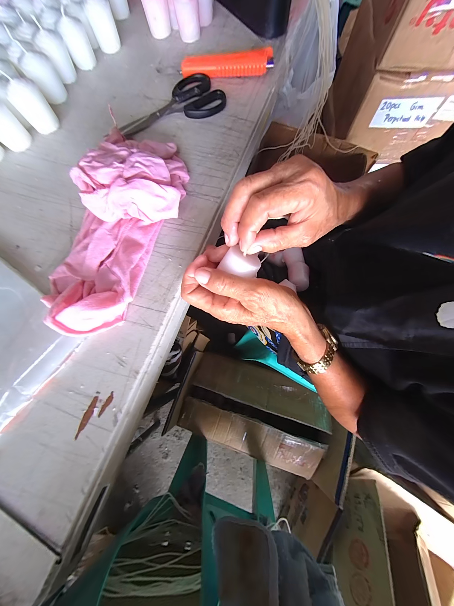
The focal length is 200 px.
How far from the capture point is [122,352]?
0.646 ft

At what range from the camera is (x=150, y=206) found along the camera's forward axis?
215 millimetres

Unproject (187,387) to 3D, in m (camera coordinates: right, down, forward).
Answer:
(-0.119, 0.254, 0.602)

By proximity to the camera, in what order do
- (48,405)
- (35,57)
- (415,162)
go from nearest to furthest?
1. (48,405)
2. (415,162)
3. (35,57)

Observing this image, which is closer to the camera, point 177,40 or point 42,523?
point 42,523

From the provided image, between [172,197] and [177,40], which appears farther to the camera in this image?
[177,40]

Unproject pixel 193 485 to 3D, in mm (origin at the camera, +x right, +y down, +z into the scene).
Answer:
(-74, 402, 442)

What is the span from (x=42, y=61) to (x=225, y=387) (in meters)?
0.728

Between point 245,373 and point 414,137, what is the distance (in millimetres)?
906

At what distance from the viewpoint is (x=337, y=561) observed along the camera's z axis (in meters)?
0.478

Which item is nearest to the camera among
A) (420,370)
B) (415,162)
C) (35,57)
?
(420,370)

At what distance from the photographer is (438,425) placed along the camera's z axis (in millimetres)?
151

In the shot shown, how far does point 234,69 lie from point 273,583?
0.620 metres

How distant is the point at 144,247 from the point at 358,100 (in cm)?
82.7

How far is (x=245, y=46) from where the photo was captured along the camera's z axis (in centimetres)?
33.8

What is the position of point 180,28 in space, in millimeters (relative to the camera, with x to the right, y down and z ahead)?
(-76, -448, 327)

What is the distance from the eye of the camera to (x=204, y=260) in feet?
0.618

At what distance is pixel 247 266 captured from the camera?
18.0 centimetres

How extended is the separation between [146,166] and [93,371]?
0.214 m

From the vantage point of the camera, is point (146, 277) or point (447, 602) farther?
point (447, 602)

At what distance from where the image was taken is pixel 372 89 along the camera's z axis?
0.518 m

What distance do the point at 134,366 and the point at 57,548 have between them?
0.463 ft

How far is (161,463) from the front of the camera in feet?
2.627
